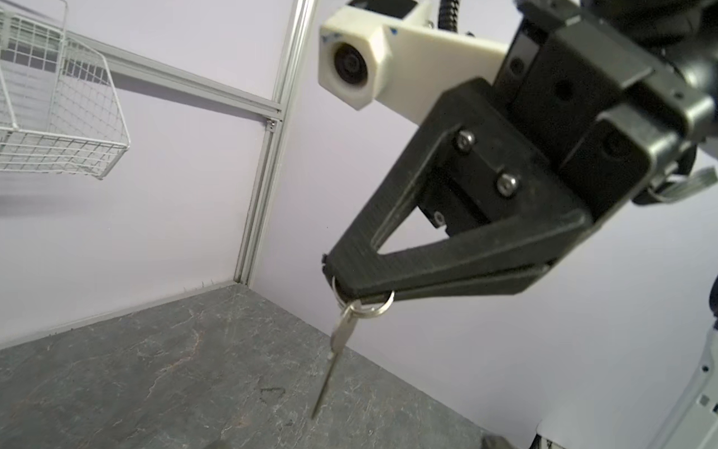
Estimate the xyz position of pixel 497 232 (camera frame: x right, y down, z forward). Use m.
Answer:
(0.043, 0.003, 0.117)

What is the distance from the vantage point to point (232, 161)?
0.818 m

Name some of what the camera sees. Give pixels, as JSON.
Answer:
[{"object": "key ring", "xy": [369, 311]}]

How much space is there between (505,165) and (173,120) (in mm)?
674

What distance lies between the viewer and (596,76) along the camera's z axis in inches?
4.42

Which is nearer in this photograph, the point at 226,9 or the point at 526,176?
the point at 526,176

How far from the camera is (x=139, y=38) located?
1.843ft

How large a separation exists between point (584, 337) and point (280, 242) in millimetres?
649

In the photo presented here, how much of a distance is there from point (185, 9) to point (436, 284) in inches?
26.28

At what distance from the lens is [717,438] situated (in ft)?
1.059

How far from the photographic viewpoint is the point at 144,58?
1.814ft

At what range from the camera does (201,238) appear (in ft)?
2.640

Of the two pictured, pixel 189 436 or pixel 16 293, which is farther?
pixel 16 293

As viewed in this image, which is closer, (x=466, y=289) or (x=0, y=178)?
(x=466, y=289)

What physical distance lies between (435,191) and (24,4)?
54.1 cm

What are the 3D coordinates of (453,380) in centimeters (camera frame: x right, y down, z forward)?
(19.0, 29.4, 74.1)

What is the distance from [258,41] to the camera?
2.533 ft

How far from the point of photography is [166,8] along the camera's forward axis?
0.585m
